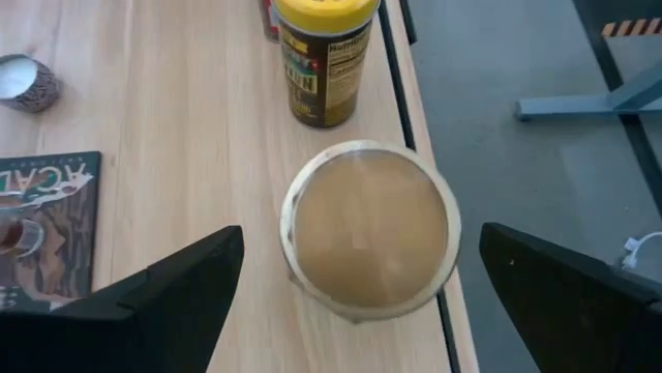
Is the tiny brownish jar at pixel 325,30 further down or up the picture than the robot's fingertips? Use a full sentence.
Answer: The tiny brownish jar at pixel 325,30 is further up in the picture.
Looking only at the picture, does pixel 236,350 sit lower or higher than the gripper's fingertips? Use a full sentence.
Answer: Pixel 236,350 is lower in the picture.
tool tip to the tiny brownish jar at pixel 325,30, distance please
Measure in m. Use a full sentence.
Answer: Measured at the fingertips, my distance to the tiny brownish jar at pixel 325,30 is 0.10 meters.
